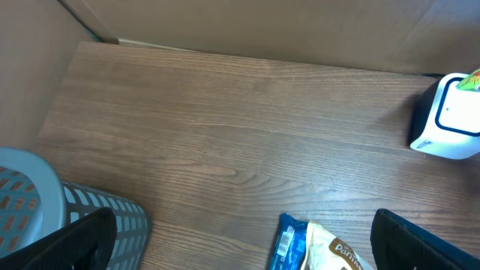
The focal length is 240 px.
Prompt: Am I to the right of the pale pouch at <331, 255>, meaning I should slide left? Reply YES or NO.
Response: NO

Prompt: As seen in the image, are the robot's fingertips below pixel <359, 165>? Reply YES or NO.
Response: YES

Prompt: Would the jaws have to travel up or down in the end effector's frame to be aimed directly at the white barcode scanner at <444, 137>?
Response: down

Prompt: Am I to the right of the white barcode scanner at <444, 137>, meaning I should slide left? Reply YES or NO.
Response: NO

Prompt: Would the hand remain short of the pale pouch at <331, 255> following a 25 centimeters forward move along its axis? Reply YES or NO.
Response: NO

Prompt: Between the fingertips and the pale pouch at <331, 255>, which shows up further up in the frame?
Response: the fingertips

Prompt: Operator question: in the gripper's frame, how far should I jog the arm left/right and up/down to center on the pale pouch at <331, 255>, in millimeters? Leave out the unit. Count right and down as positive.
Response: 144, 268

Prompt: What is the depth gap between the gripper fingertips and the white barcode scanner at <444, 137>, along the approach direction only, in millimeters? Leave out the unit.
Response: 279

